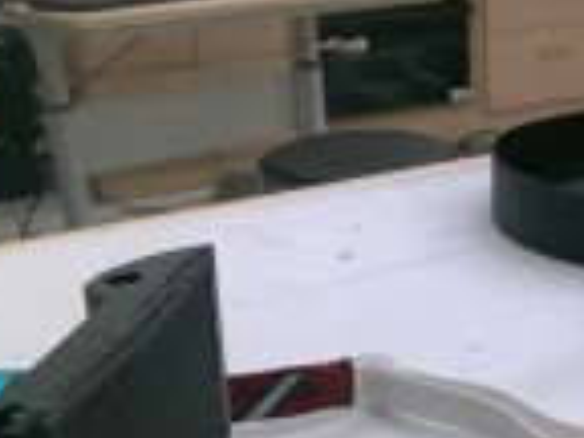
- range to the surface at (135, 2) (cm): 151
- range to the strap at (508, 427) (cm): 22
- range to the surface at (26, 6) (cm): 153
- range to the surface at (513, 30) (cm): 316
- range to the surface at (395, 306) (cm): 32
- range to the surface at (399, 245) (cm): 38
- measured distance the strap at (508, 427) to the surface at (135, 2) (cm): 138
